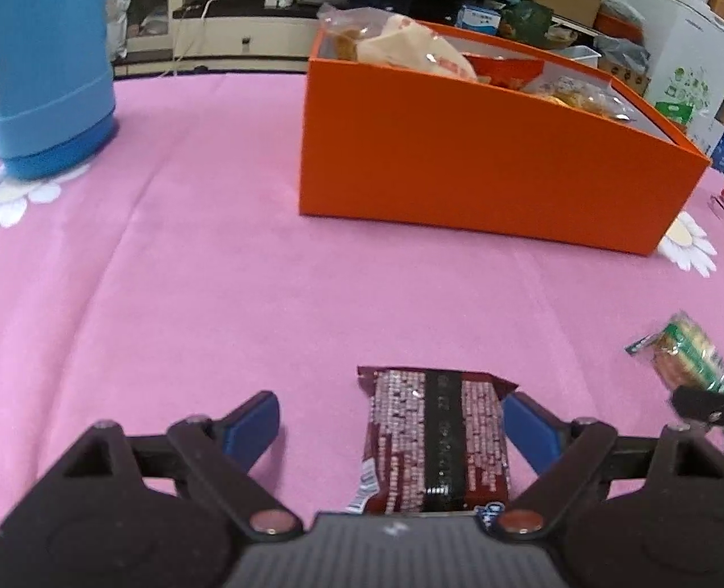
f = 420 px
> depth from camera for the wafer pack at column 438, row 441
about 0.149 m
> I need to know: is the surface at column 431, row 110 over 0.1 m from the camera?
yes
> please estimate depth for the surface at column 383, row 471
about 0.141 m
